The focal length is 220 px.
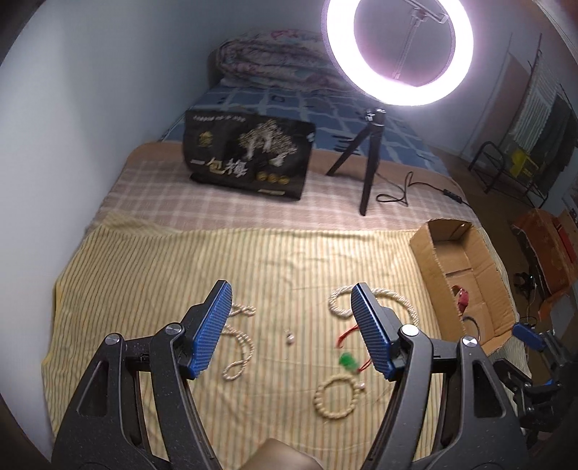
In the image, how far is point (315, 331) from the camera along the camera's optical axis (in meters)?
0.27

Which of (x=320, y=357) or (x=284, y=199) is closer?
(x=320, y=357)

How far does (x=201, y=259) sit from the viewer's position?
30.9cm

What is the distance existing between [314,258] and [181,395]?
304 millimetres

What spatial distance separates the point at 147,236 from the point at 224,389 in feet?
0.85

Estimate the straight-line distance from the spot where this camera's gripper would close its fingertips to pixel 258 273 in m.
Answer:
0.19

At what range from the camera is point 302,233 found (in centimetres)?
36.4

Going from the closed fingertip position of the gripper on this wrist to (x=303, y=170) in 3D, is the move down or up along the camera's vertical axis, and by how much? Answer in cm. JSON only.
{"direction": "up", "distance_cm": 13.4}

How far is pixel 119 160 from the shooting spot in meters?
0.39

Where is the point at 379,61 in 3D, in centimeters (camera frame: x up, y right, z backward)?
(25.2, 13.6, -24.7)

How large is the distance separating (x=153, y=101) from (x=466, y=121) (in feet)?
7.58

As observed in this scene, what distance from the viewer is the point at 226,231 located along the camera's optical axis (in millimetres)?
348

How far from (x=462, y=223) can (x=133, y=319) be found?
60.7 centimetres

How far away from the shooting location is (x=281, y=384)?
0.22 m

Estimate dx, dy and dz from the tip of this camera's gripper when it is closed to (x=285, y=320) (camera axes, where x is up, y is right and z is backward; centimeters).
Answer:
(-8.6, -0.5, -14.3)

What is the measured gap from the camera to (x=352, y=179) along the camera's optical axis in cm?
49.1

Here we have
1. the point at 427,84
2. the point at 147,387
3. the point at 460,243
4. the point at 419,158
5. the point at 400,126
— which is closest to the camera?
the point at 147,387

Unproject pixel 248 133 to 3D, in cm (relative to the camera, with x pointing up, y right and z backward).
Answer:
(15.8, -6.9, -34.8)

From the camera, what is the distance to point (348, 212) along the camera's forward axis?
1.378ft

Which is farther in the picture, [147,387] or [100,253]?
[100,253]

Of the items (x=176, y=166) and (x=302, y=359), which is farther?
(x=176, y=166)

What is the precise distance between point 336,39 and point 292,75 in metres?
0.82

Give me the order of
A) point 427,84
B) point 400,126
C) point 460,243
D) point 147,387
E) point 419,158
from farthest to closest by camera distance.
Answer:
point 400,126, point 419,158, point 460,243, point 427,84, point 147,387

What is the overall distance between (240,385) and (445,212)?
0.58 metres

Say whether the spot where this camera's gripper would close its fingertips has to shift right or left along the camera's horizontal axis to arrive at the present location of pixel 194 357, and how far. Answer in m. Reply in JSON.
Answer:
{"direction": "left", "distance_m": 0.033}

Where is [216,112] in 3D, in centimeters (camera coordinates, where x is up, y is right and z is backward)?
(19.7, -12.5, -33.1)

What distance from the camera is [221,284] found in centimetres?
10.8
